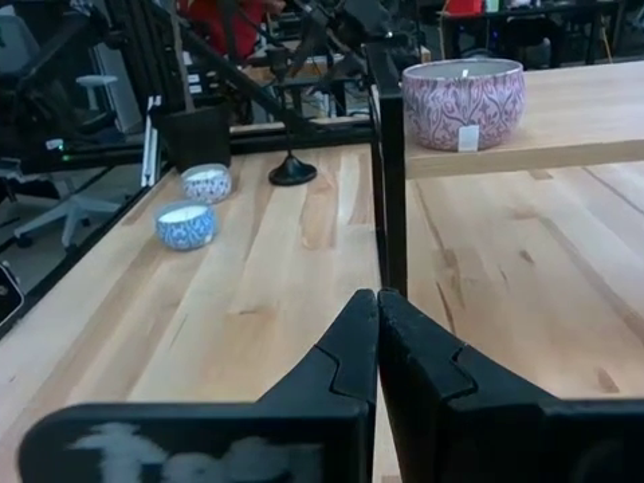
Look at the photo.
Give me the range from the camera to the spot at pixel 544,368.
10.8in
what is distance of the spot at pixel 69,124 to the camera
30.8in
Between the spot at pixel 582,136 and the spot at pixel 34,372, how far is it?
15.6in
Estimate how far from the lens the spot at pixel 560,353 is.
11.2in
From where this photo was taken, how far away is the spot at pixel 582,136?
8.6in
